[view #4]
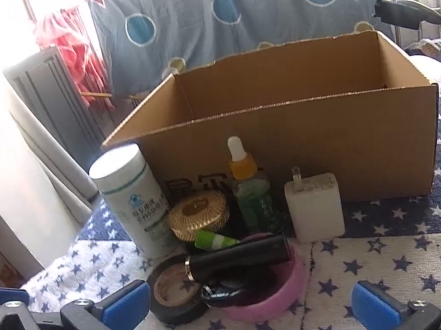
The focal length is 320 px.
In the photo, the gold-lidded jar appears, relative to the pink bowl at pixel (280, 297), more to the left.
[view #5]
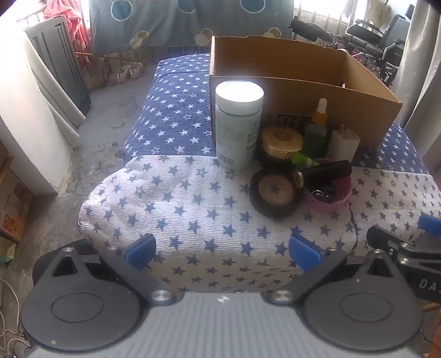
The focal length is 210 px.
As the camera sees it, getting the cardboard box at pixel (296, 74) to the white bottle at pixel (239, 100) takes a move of 15.9 centimetres to the left, 18.2 centimetres down and 21.8 centimetres back.
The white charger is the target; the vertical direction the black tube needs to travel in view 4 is up.
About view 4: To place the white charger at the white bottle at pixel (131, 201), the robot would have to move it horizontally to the left in the image.
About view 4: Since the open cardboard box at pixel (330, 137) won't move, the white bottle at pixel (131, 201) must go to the right in the image to meet it.
